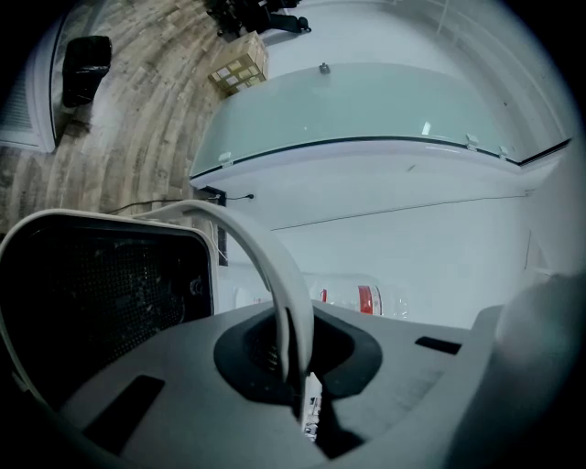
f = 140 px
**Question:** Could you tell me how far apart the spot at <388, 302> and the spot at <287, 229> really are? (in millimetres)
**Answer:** About 688 millimetres.

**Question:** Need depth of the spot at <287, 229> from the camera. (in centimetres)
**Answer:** About 88.1 centimetres.

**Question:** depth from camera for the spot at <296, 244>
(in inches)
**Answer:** About 34.0 inches.

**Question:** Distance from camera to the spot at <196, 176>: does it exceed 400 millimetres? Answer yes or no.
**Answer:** Yes.

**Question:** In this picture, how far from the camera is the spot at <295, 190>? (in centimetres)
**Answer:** About 86.3 centimetres.

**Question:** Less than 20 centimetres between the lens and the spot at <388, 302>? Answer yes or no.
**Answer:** No.

